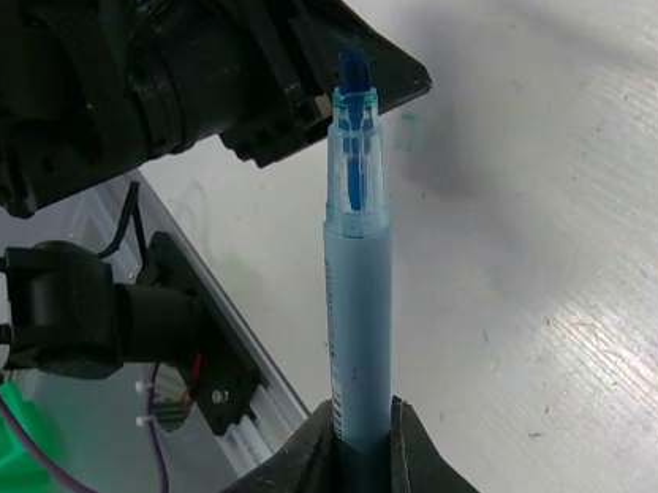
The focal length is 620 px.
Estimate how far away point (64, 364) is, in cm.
41.5
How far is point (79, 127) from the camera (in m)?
0.220
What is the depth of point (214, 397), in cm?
48.8
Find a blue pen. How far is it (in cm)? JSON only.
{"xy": [356, 223], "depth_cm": 9.4}
